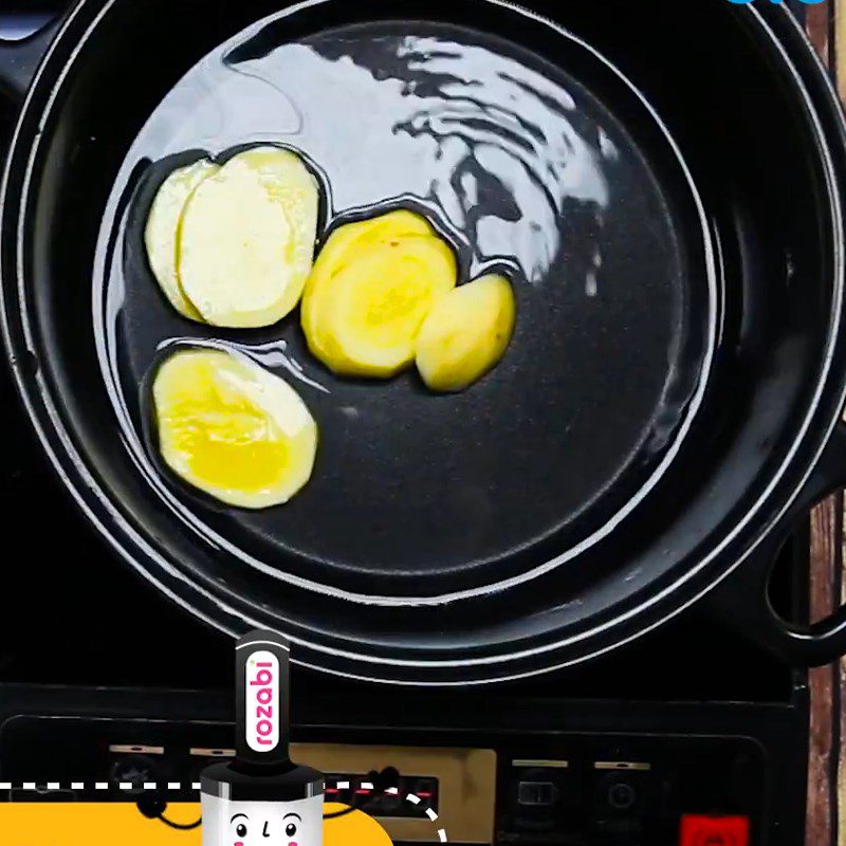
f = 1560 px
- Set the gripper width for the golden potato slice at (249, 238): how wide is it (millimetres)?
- about 45 mm
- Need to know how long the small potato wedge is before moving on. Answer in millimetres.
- about 44 mm
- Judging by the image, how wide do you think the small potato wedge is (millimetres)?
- about 28 mm
